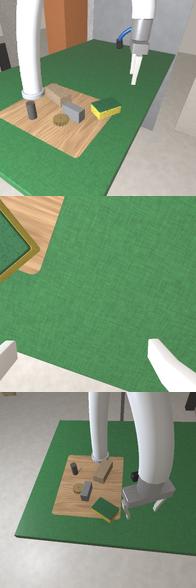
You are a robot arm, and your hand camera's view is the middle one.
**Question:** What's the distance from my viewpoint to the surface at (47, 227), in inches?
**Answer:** About 7.9 inches.

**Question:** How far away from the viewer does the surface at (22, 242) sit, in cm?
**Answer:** 16.7 centimetres, roughly.

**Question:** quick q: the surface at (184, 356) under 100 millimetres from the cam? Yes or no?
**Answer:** No.

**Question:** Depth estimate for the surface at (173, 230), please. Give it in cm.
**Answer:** Maybe 20.2 centimetres.

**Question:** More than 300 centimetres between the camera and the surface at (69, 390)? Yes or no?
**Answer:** No.

